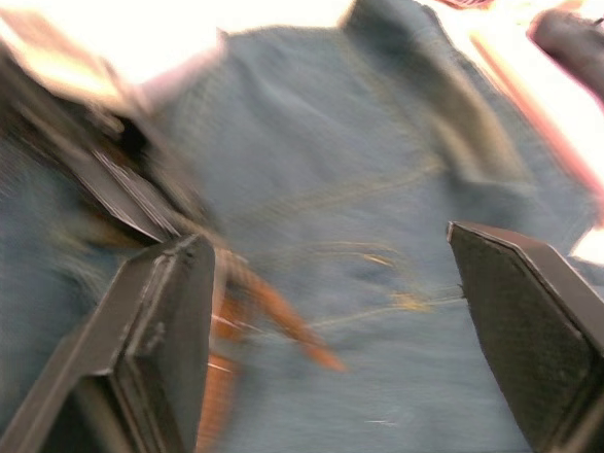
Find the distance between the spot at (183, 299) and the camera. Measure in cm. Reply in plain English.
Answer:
7.4 centimetres from the camera.
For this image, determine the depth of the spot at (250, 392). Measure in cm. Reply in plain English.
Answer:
About 17.3 centimetres from the camera.
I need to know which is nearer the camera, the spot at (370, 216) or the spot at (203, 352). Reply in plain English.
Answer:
Going with the spot at (203, 352).
